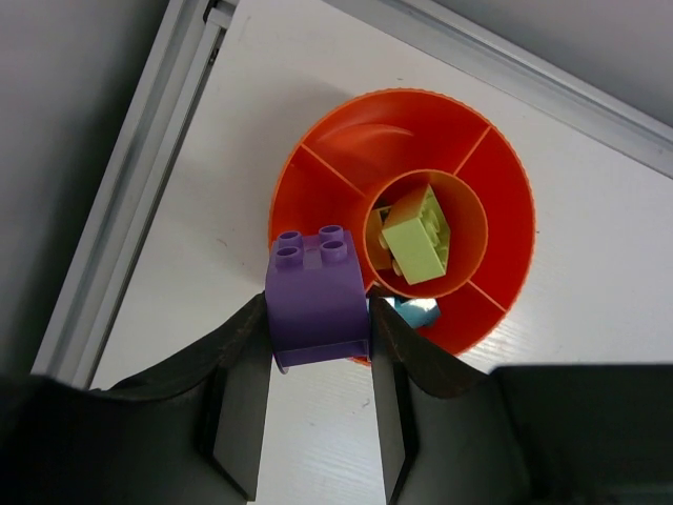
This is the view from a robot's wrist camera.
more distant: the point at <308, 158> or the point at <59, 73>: the point at <59, 73>
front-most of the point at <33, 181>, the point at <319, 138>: the point at <319, 138>
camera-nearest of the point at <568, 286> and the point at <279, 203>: the point at <279, 203>
